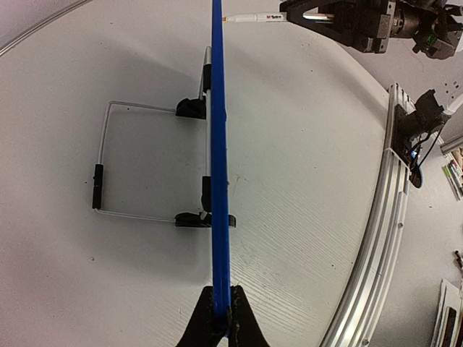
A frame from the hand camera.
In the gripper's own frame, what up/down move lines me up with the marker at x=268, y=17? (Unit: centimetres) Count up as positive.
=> 12.9
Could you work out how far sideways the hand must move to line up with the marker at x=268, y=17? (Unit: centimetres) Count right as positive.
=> 3.9
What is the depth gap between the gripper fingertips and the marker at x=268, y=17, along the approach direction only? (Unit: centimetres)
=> 17.6
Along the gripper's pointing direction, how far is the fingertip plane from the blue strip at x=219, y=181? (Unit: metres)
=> 0.017
